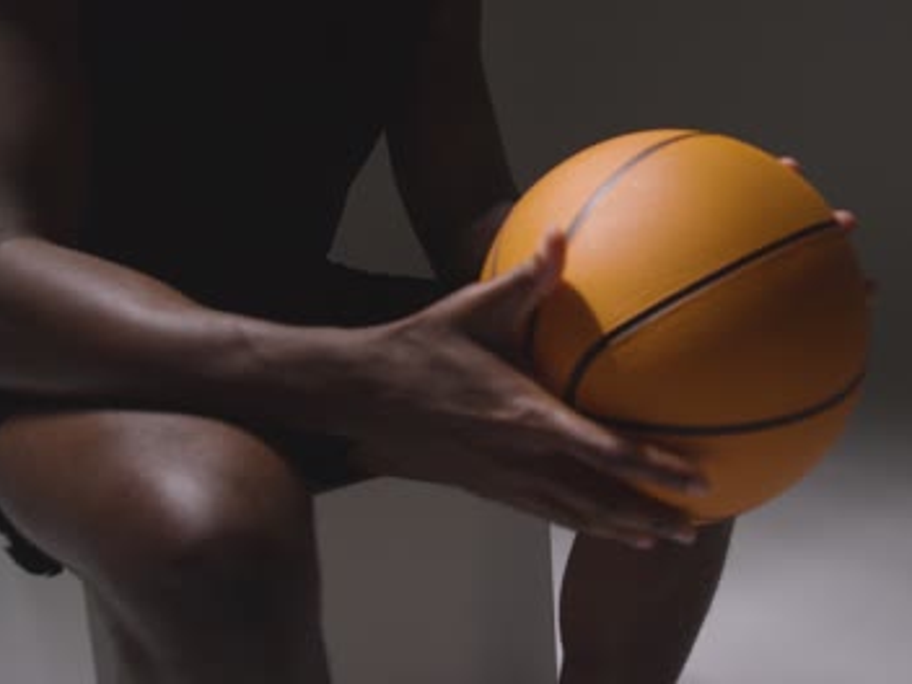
Do you know how wide the orange basketball near (698, 307) is?
=> 0.235 m
What is the depth value of the orange basketball near (698, 307)?
=> 1.141 m
